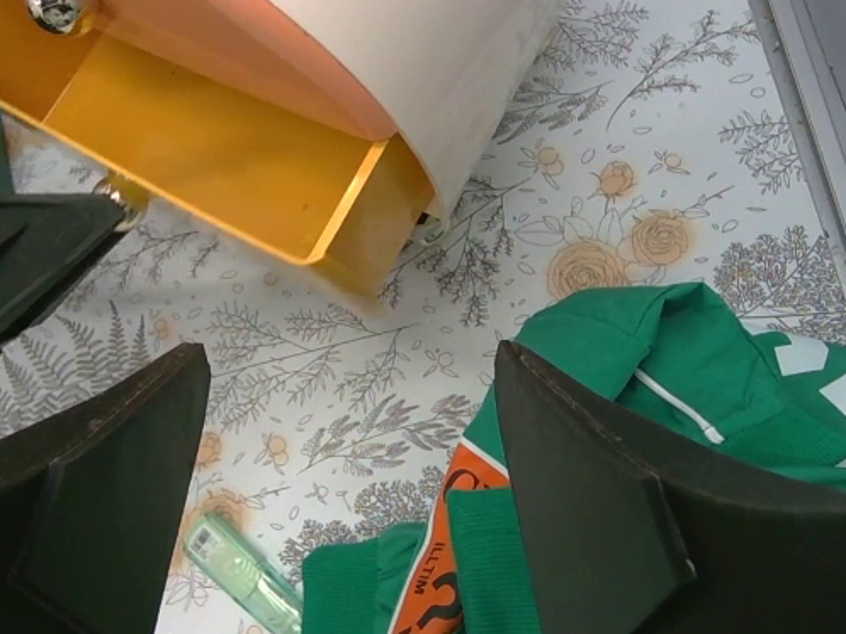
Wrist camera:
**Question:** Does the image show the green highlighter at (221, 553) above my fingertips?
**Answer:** Nope

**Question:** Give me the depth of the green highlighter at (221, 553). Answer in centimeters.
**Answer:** ~35.3 cm

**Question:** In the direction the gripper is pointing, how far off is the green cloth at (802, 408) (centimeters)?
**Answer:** ~4.8 cm

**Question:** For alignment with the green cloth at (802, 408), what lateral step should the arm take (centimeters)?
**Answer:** 18.0 cm to the right

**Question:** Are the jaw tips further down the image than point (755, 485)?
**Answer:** Nope

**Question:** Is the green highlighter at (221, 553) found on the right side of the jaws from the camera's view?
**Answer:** Nope

